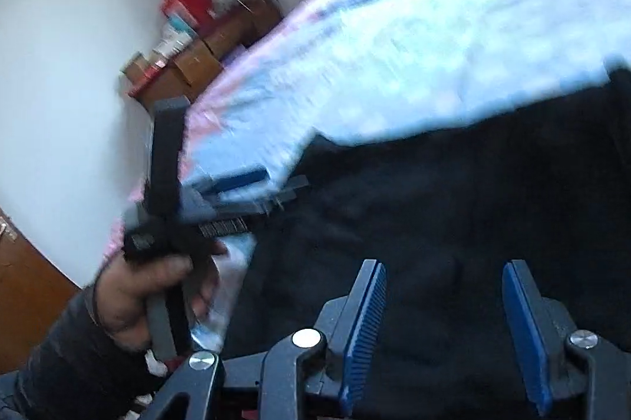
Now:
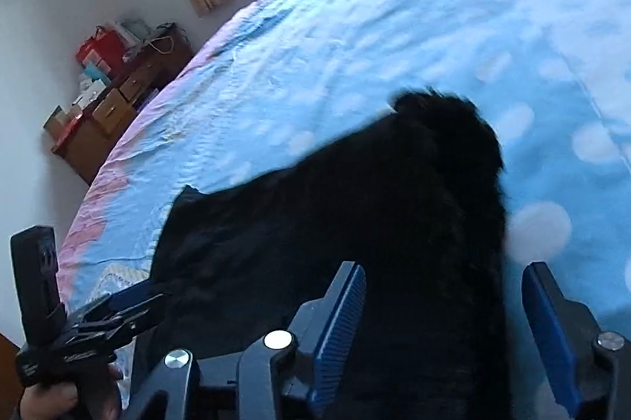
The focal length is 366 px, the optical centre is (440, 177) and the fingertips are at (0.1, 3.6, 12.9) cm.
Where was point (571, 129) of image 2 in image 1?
out of view
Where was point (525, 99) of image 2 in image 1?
out of view
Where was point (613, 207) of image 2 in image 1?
out of view
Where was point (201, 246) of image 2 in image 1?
[349, 185]
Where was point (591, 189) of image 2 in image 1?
out of view
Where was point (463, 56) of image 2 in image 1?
[607, 49]
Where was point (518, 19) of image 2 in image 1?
out of view
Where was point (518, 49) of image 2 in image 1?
out of view
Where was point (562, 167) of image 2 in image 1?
out of view
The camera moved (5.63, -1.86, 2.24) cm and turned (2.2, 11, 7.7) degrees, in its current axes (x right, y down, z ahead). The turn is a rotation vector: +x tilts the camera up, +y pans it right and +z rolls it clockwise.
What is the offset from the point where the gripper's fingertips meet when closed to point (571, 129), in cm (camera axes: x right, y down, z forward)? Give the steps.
In image 1: out of view, so can't triangulate
Estimated depth ≈ 17.4 cm
Right of the camera ≈ 6.6 cm
Down from the camera ≈ -2.4 cm
From the fingertips = (right, down, depth) − fingertips = (6.6, -2.4, 17.4) − (0.1, 3.6, 12.9) = (6.5, -6.0, 4.5) cm
Is that point where the fingertips would close? no
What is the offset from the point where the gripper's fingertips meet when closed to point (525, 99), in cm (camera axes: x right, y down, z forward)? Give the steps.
In image 1: out of view, so can't triangulate
Estimated depth ≈ 20.9 cm
Right of the camera ≈ 5.1 cm
Down from the camera ≈ -4.7 cm
From the fingertips = (right, down, depth) − fingertips = (5.1, -4.7, 20.9) − (0.1, 3.6, 12.9) = (5.0, -8.3, 8.0) cm
Is that point where the fingertips would close? no
